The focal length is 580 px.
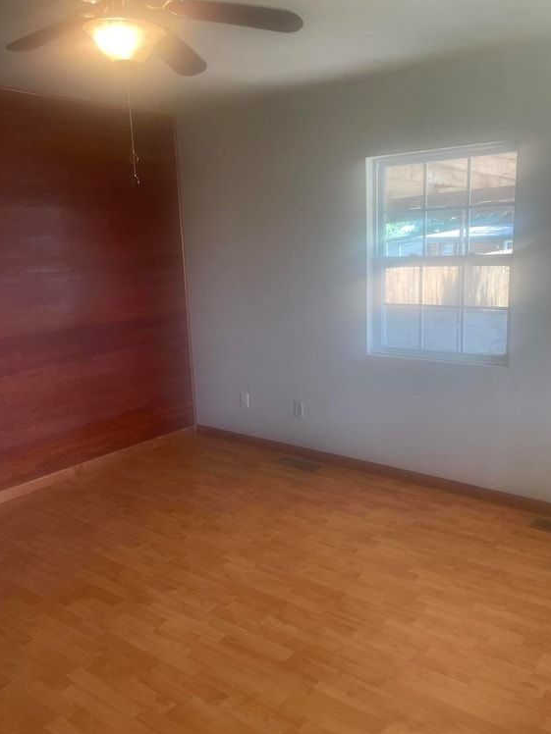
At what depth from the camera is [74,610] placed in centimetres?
250

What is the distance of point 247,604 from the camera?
8.19 feet

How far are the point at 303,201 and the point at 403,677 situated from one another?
290cm

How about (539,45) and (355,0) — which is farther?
(539,45)

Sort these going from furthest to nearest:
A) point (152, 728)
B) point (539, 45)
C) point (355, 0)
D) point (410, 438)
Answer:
point (410, 438) → point (539, 45) → point (355, 0) → point (152, 728)

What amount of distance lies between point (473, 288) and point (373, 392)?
92 cm

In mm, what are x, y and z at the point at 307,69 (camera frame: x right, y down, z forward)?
(182, -1675, 3247)

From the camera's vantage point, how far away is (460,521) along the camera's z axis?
318cm

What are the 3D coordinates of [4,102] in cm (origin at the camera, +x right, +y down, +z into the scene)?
(-160, -156, 341)

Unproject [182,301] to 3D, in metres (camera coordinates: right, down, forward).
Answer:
(-0.75, -0.53, 4.65)

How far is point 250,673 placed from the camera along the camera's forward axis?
2095 mm

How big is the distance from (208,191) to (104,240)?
88cm

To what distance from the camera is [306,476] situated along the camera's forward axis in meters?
3.89

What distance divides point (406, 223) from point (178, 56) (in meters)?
1.85

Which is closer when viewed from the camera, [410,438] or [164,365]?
[410,438]

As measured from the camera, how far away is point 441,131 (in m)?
3.25

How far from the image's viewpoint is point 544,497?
3213 millimetres

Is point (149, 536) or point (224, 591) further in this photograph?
point (149, 536)

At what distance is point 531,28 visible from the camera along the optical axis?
2704 millimetres

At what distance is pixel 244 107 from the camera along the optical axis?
13.2ft

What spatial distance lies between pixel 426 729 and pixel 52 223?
3413 mm

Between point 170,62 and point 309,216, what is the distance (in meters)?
1.75

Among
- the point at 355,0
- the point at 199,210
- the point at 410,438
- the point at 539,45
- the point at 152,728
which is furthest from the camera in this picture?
the point at 199,210
